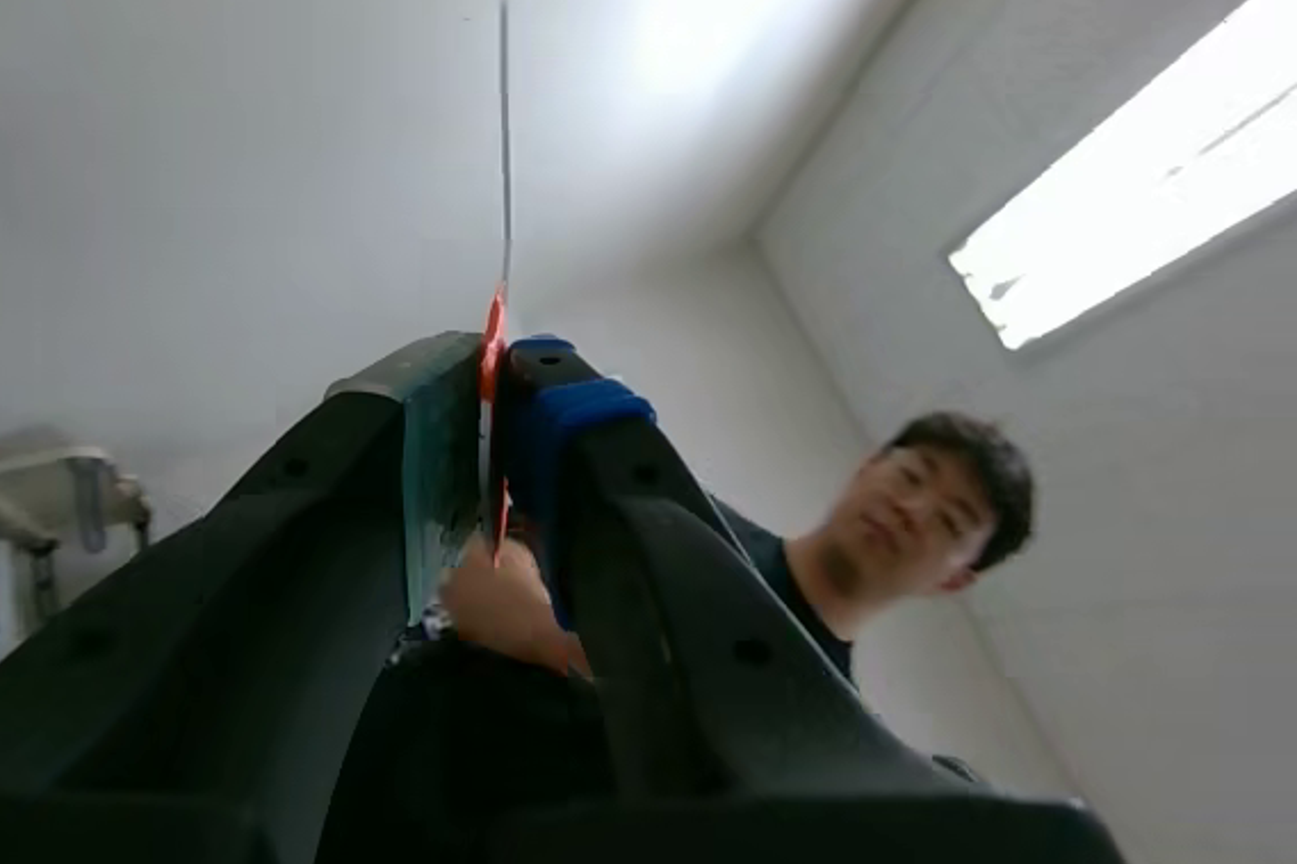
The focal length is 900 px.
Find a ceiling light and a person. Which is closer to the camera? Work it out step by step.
Ceiling light: at (1138, 169), depth ≈ 144.6 cm
Person: at (910, 532), depth ≈ 81.4 cm
Compare the depths: 81.4 < 144.6
Answer: person
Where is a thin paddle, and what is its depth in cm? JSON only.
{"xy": [504, 144], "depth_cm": 161.5}
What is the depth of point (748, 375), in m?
2.583
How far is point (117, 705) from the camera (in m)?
0.057
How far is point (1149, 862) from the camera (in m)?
2.075
